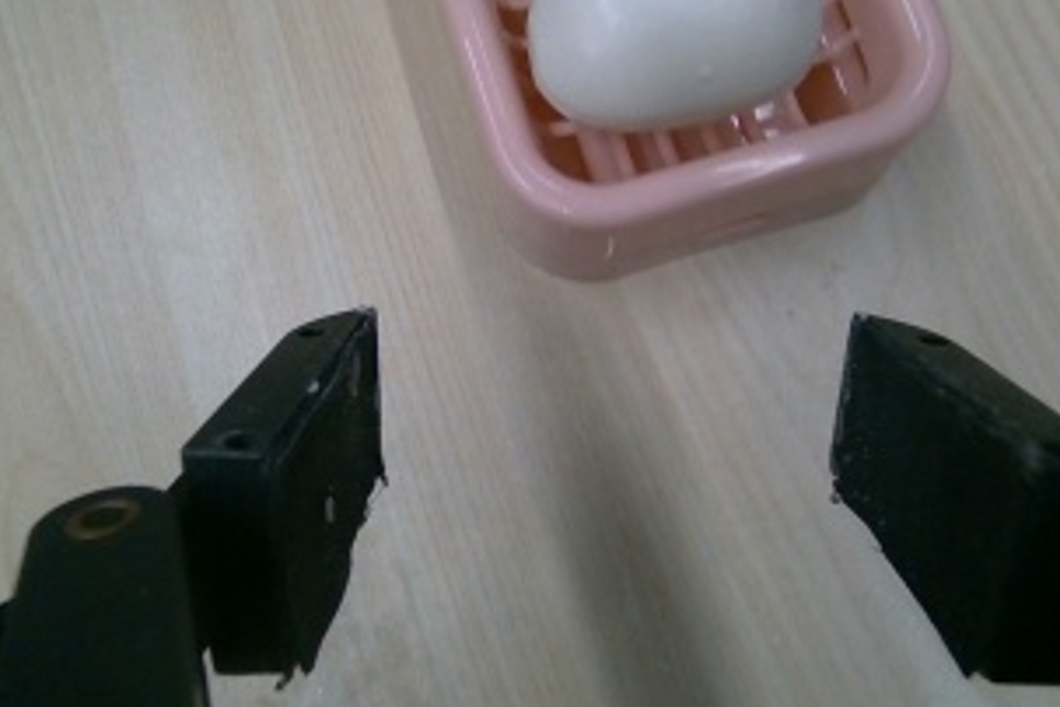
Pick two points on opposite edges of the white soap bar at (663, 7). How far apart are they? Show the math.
Actual span ≈ 4.7 cm
Opposite edges: (533, 7), (816, 7)
Span in the image = 816 - 533 = 283 px
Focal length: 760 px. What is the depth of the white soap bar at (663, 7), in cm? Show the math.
Distance from the camera = focal length × actual span / span in the image = 760 × 4.7 / 283 = 12.6 cm
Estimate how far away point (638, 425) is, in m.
0.155
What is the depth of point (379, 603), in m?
0.150
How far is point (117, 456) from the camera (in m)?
0.158
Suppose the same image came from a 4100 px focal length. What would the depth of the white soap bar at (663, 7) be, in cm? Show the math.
Distance from the camera = focal length × actual span / span in the image = 4100 × 4.7 / 283 = 68.1 cm
